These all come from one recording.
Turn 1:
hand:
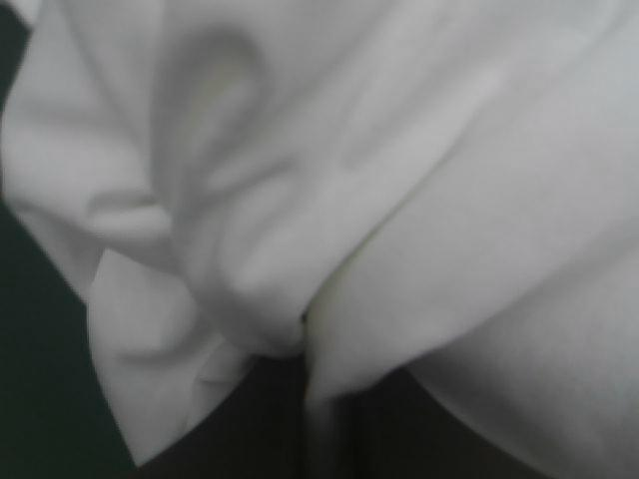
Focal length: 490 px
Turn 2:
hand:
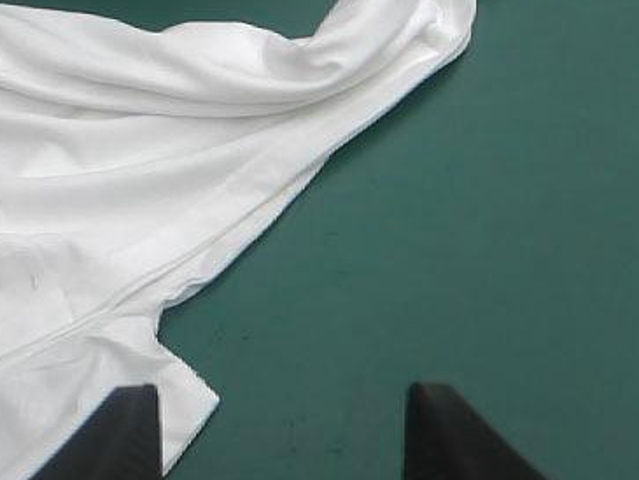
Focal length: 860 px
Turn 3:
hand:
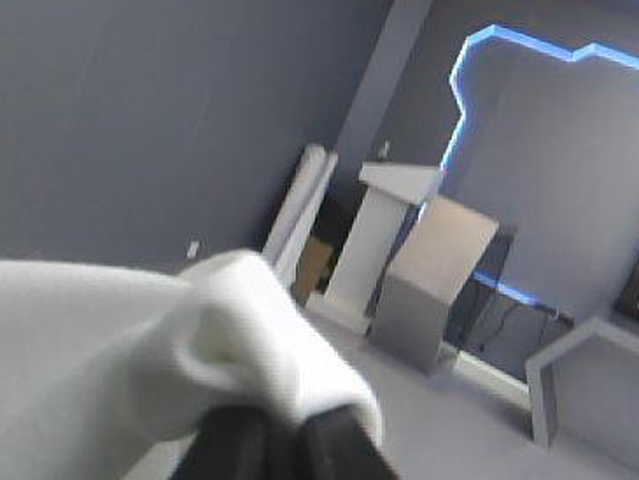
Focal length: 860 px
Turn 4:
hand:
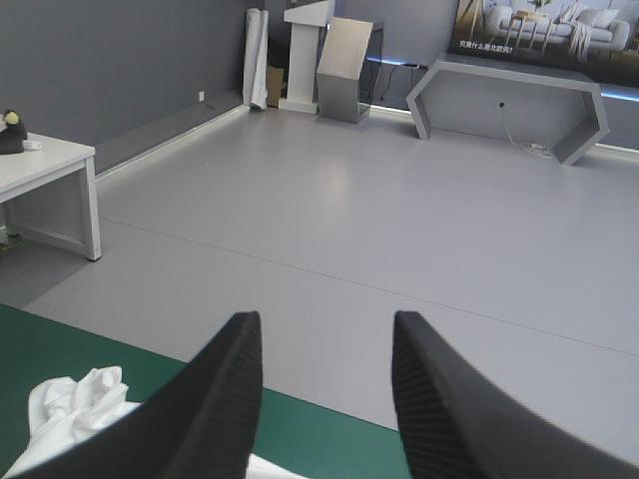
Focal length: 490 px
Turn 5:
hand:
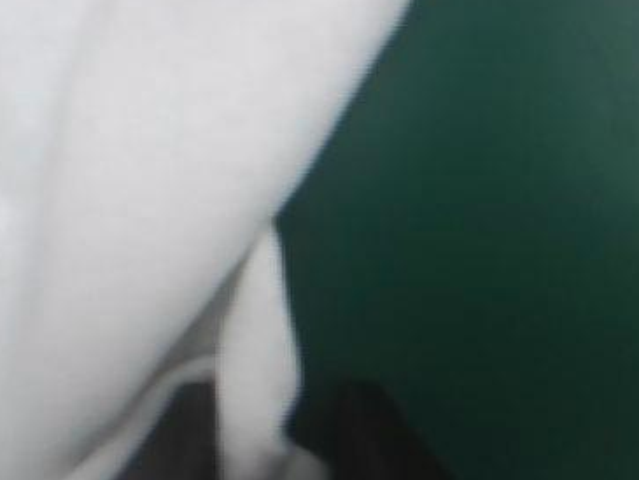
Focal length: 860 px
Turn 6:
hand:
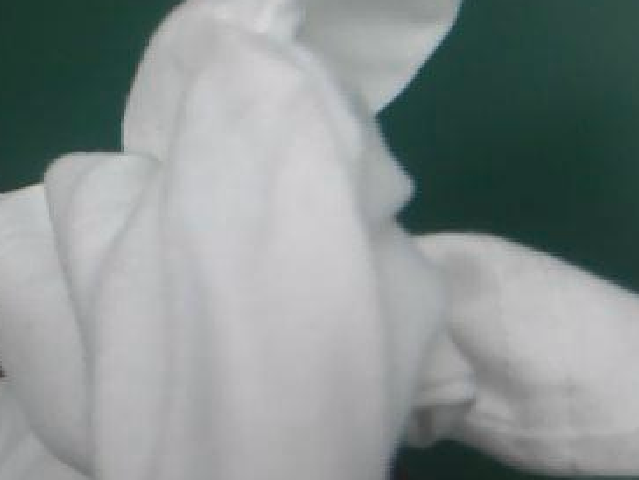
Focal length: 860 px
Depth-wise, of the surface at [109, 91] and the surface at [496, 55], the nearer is the surface at [496, 55].
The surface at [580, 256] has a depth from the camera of 215 millimeters.
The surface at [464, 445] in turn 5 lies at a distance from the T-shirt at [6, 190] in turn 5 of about 74 millimeters.
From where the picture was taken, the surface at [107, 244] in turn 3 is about 3486 millimeters away.
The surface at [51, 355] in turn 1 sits 164 millimeters from the camera.
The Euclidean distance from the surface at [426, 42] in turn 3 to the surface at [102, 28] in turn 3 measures 2533 millimeters.
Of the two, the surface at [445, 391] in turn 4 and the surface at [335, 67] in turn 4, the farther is the surface at [335, 67] in turn 4.
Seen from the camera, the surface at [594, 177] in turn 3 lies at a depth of 4568 millimeters.
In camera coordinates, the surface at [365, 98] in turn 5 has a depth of 111 millimeters.
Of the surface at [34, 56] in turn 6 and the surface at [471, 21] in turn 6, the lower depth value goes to the surface at [471, 21] in turn 6.
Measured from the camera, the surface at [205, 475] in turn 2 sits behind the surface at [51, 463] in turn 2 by 302 millimeters.
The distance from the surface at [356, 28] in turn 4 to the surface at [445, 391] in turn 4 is 3520 millimeters.
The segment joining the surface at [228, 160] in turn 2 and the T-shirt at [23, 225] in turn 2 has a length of 114 millimeters.
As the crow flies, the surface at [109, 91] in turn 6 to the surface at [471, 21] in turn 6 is 120 millimeters.
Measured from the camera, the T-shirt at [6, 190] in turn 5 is 123 millimeters away.
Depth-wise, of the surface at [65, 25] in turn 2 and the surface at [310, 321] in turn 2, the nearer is the surface at [310, 321] in turn 2.
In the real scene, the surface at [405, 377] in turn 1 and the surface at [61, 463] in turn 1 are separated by 146 millimeters, point to point.
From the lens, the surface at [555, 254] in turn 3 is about 4615 millimeters away.
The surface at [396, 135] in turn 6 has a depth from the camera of 235 millimeters.
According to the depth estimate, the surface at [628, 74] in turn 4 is 3533 millimeters from the camera.
